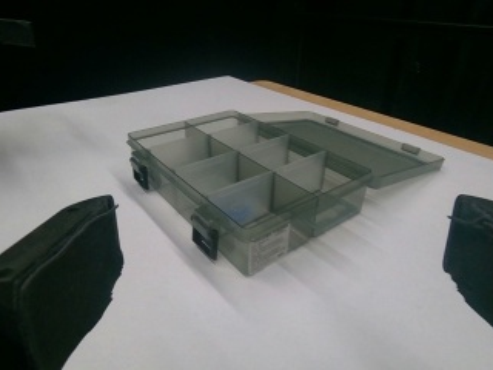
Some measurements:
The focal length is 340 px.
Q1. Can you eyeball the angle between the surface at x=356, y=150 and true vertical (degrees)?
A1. 83

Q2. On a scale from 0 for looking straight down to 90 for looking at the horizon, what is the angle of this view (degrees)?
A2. 60

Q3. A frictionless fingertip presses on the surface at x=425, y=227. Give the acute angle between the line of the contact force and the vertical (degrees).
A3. 0

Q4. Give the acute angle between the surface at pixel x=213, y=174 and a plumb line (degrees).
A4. 0

